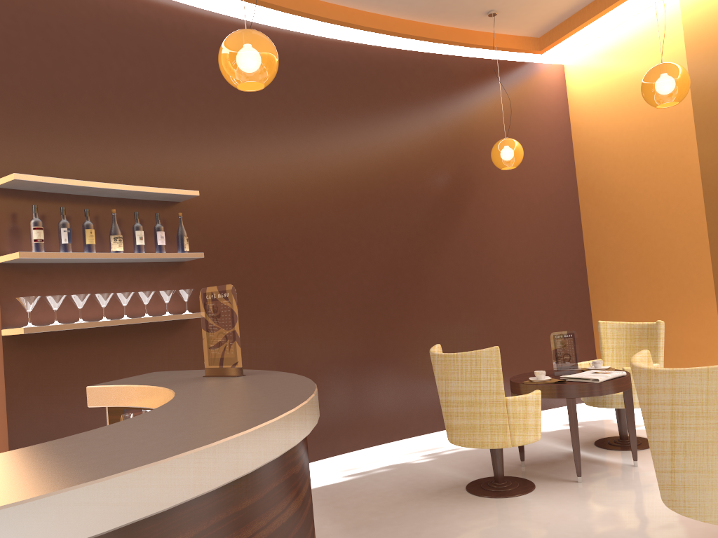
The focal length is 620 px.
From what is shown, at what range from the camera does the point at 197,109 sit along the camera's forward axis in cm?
478

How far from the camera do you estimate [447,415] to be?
4.27 meters

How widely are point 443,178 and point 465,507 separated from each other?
3.24 m

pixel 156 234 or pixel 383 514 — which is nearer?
pixel 383 514

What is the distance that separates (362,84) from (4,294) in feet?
11.7

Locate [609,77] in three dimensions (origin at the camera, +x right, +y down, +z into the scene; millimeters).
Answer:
(2539, -1942, 6297)

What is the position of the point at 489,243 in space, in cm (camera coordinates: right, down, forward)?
(133, -26, 632)

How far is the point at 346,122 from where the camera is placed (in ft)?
18.6

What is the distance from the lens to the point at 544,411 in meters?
6.53

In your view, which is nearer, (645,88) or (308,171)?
(645,88)

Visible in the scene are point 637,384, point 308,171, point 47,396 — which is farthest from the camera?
point 308,171

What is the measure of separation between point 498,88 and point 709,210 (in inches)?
94.5

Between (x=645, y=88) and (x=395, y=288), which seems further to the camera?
(x=395, y=288)

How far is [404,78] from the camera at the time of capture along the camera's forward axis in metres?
6.04

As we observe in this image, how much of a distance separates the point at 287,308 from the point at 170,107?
180 cm

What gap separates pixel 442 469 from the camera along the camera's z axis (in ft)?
16.2

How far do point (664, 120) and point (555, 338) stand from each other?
248 cm

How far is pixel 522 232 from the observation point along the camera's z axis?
6.50 m

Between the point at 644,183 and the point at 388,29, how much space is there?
9.34 ft

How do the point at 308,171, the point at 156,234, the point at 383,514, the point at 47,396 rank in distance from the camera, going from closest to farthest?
the point at 47,396, the point at 383,514, the point at 156,234, the point at 308,171

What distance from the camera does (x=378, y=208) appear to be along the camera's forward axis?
5763mm

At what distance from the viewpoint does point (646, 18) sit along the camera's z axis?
5826 mm

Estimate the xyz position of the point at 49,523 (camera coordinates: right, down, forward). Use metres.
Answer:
(-0.53, 0.44, 1.06)
